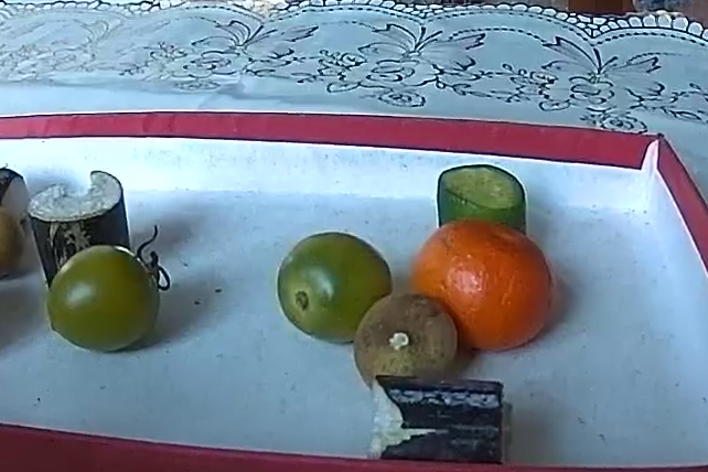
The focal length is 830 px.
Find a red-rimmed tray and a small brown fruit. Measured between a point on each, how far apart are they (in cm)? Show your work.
Red-rimmed tray: pixel (656, 401), depth ≈ 22.2 cm
Small brown fruit: pixel (406, 336), depth ≈ 21.6 cm
Offset across the image ≈ 7.8 cm
Depth offset = 22.2 - 21.6 = 0.6 cm
Straight-line distance = √(offset across the image² + depth offset²) = √(7.8² + 0.6²) = 7.8 cm
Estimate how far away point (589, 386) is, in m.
0.23
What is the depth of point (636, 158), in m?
0.31
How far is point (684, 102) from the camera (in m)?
0.42
